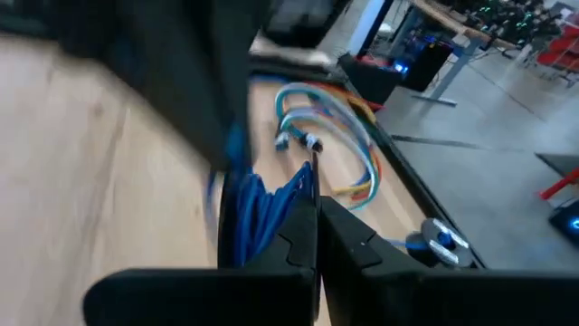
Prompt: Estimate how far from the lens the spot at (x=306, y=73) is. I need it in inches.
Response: 24.0 in.

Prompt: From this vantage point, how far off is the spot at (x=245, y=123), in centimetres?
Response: 9.1 cm.

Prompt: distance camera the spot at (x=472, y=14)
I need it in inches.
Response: 108.8 in.

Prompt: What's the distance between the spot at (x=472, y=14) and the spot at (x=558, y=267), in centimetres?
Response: 229.5 cm.

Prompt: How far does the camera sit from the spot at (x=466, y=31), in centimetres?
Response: 247.2 cm.

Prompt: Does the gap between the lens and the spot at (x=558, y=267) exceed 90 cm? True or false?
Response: True.

